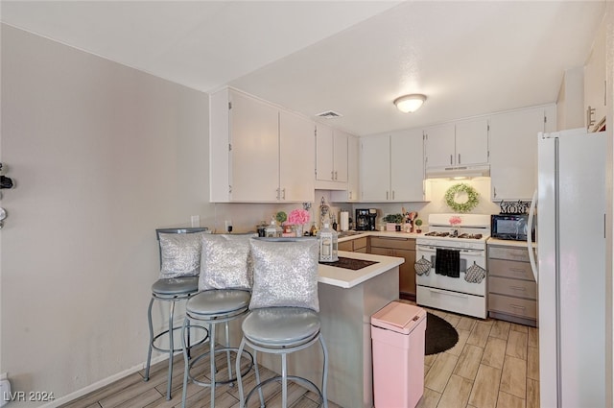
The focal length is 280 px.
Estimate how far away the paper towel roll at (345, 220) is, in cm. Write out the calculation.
Edges: (344, 211), (344, 231)
True span ~ 32.2 cm
Span in the image = 231 - 211 = 20 px
Distance from the camera = focal length * true span / span in the image = 280 * 32.2 / 20 = 450.8 cm
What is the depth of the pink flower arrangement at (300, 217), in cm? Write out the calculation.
Edges: (287, 216), (309, 216)
True span ~ 17.7 cm
Span in the image = 309 - 287 = 22 px
Distance from the camera = focal length * true span / span in the image = 280 * 17.7 / 22 = 225.3 cm
